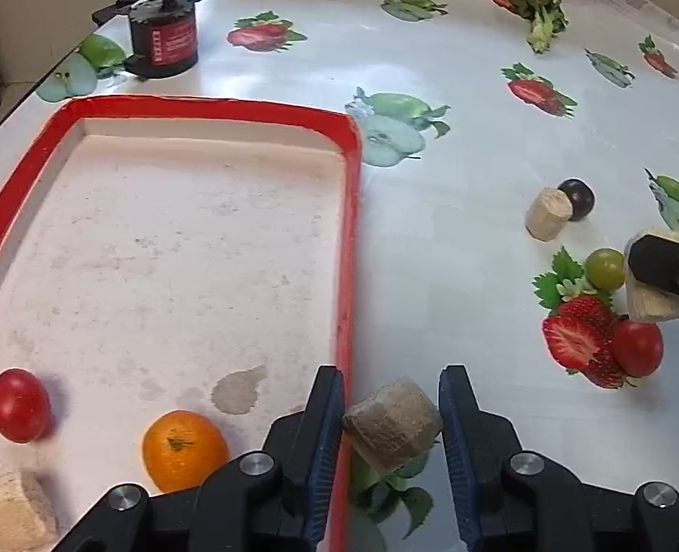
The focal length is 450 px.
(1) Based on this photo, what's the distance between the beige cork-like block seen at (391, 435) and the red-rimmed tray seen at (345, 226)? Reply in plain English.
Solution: ~14.3 centimetres
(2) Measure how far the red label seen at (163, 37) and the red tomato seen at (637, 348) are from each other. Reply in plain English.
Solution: Close to 38.7 centimetres.
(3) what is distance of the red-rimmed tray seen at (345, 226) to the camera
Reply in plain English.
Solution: 23.4 centimetres or so.
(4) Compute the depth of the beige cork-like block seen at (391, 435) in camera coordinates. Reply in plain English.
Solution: The depth is 10.7 centimetres.
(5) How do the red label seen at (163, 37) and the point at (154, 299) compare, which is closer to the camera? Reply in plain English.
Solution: The point at (154, 299) is the nearer one.
